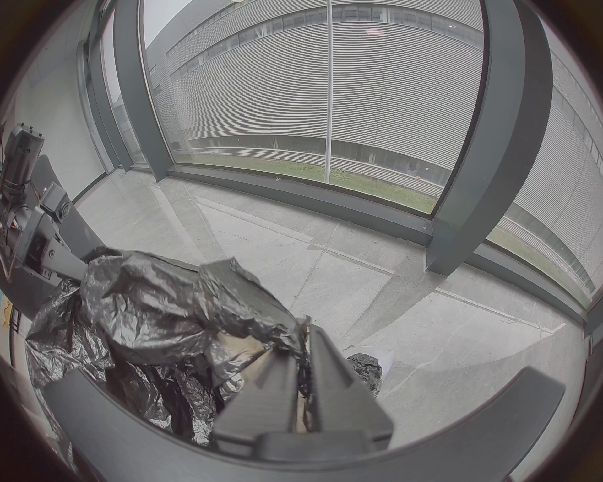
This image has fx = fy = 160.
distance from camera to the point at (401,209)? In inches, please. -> roughly 16.7 inches
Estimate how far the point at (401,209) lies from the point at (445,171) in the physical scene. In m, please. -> roughly 0.162 meters
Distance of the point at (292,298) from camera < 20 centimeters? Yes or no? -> no
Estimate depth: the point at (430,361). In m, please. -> roughly 0.211 meters
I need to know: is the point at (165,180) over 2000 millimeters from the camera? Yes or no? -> no
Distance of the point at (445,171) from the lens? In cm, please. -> roughly 31.2 centimeters
